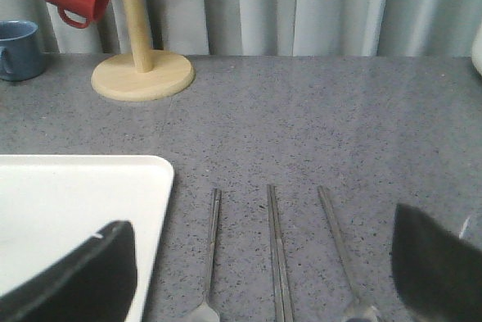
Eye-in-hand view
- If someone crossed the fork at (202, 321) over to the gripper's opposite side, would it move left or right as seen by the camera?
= right
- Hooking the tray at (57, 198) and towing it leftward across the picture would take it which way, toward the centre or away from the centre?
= away from the centre
